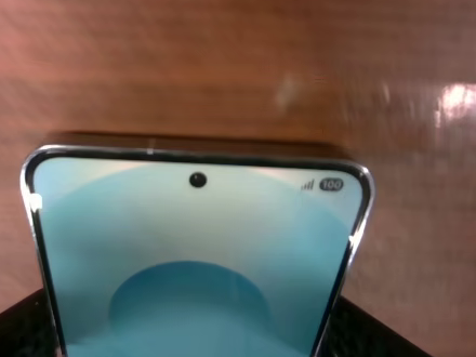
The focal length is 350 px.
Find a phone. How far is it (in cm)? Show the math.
Position in the image: (198, 233)
Edge pixels: (39, 257), (352, 257)
Span in pixels = 352 - 39 = 313 px
True span ~ 6.8 cm
Distance from the camera = focal length * true span / span in pixels = 350 * 6.8 / 313 = 7.6 cm
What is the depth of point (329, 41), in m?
0.064
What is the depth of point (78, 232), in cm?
7.4
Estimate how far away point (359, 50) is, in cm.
6.5
